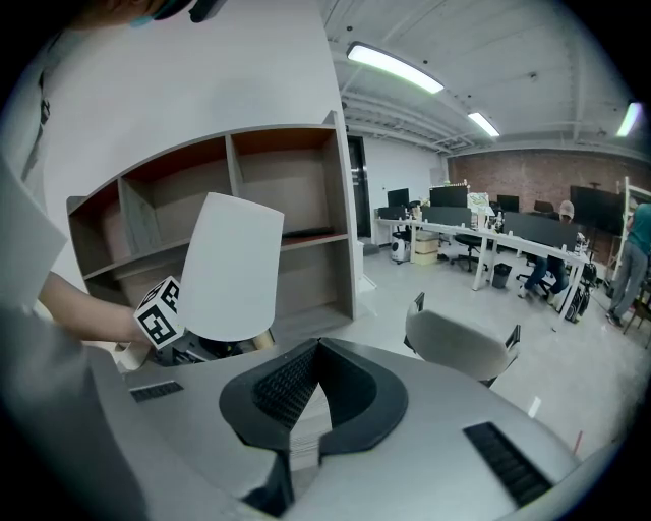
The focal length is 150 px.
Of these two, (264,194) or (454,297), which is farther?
(454,297)

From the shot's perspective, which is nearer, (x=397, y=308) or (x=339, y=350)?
(x=339, y=350)

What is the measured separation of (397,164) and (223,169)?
427.5 centimetres

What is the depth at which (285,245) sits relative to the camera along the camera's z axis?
370 millimetres

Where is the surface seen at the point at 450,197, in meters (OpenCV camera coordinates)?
(1.795, -0.883, 1.722)

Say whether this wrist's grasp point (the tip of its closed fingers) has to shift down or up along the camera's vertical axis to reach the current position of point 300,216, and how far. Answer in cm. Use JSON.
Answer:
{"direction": "up", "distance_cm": 19.8}

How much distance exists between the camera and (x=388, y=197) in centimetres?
315.8

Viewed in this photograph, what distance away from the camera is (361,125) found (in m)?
2.729

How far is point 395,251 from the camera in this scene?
9.451 ft

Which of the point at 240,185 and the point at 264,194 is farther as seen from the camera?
the point at 264,194

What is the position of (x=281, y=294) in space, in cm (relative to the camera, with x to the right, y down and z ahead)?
(-15.2, 12.5, 54.6)

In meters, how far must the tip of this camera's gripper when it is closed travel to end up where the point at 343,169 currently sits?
0.387

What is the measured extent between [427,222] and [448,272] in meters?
0.885

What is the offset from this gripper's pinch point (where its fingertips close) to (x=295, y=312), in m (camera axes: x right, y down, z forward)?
(-0.099, 0.152, 0.473)

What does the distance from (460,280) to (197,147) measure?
9.465ft

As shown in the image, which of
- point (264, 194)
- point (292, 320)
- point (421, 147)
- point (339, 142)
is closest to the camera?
point (339, 142)

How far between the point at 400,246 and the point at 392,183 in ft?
5.865

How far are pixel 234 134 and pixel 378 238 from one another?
12.169ft

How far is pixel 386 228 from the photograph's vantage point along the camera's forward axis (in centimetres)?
358.0

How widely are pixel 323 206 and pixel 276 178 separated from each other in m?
0.178

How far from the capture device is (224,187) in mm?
393

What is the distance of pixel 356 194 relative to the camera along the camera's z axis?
3.407 meters

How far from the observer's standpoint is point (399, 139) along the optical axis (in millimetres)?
3155

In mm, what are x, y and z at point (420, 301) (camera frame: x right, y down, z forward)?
(498, 210, 695)

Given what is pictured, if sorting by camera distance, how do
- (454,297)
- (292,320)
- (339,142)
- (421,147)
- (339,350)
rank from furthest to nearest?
(421,147) → (454,297) → (292,320) → (339,142) → (339,350)

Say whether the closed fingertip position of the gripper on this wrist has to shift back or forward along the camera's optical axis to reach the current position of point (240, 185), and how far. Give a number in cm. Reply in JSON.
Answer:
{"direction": "forward", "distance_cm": 24.0}

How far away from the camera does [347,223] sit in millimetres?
405
